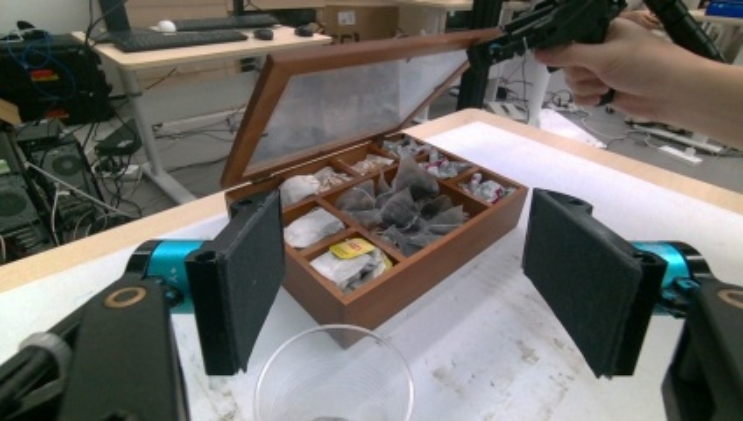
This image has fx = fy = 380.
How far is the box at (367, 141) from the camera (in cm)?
30.2
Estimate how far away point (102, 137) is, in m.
2.209
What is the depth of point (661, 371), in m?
0.287
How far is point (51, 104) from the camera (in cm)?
219.9
